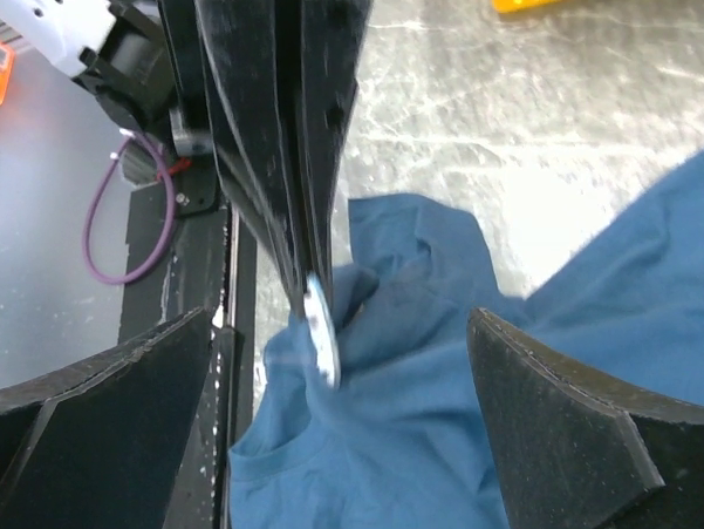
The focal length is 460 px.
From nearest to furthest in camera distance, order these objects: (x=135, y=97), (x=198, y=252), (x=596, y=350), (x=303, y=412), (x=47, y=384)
(x=47, y=384)
(x=596, y=350)
(x=303, y=412)
(x=135, y=97)
(x=198, y=252)

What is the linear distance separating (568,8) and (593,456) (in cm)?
46.1

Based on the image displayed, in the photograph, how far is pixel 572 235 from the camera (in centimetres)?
34.8

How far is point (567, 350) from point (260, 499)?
25.0 cm

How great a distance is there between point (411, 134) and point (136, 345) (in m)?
0.362

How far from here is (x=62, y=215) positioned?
21.49 inches

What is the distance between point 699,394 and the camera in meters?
0.287

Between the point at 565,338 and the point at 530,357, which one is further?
the point at 565,338

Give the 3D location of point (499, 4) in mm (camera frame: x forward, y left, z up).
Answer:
(416, -135, 238)

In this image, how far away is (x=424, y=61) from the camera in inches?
17.65

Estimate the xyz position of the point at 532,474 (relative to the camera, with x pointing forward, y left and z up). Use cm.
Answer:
(9.5, -3.8, -4.4)

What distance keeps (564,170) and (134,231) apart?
0.426m

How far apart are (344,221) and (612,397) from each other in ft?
1.153

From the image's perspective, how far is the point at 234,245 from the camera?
0.452 meters

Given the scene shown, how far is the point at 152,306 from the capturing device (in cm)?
45.4

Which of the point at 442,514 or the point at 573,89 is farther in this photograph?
the point at 573,89

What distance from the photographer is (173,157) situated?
0.495 metres

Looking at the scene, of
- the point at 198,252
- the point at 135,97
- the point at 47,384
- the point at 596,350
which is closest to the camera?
the point at 47,384

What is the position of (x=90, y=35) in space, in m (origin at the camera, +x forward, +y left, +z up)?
(0.362, 0.207, 0.181)

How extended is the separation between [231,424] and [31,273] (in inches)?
12.93

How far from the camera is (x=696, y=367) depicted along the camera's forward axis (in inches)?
11.50

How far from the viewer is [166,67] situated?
1.346ft

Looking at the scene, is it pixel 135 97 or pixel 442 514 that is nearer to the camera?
pixel 442 514
